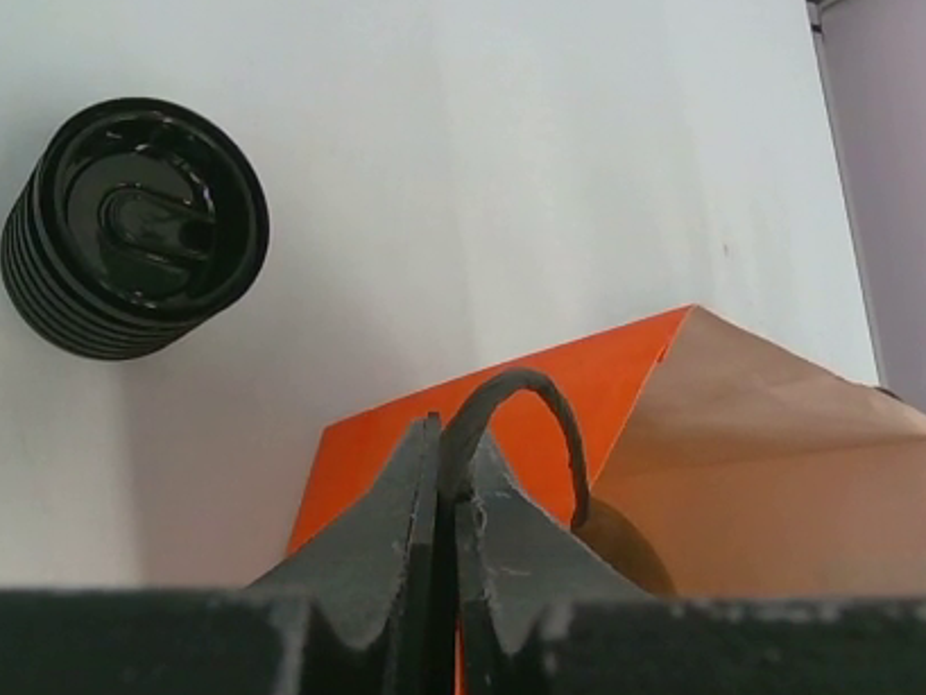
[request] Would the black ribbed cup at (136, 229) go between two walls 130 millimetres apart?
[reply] yes
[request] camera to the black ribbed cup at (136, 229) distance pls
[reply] The camera is 348 millimetres from the black ribbed cup at (136, 229).
